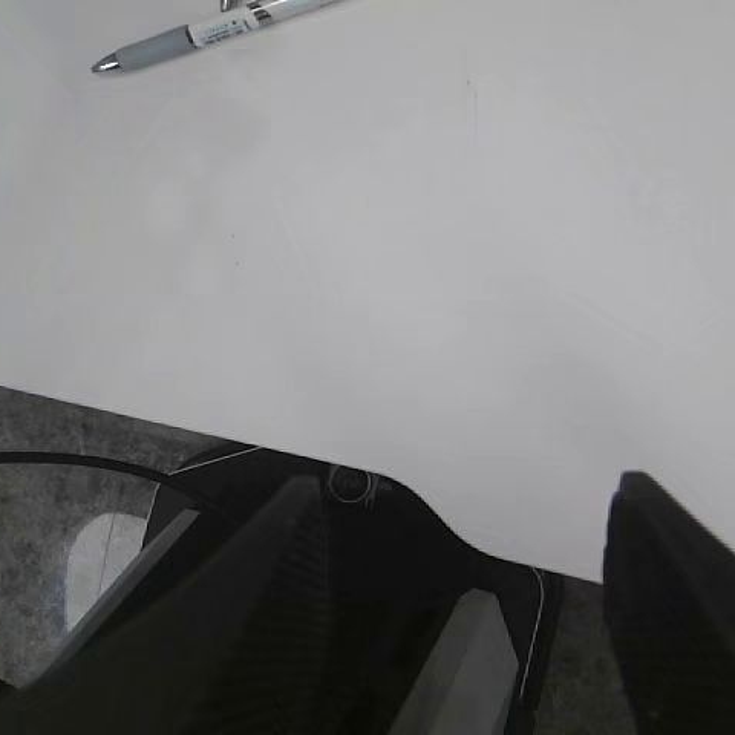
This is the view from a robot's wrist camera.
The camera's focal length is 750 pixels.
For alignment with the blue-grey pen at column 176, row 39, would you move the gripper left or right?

left

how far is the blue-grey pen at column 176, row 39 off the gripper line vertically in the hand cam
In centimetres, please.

up by 5.3 cm

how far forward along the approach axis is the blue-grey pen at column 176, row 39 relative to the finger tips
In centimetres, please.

31.0 cm

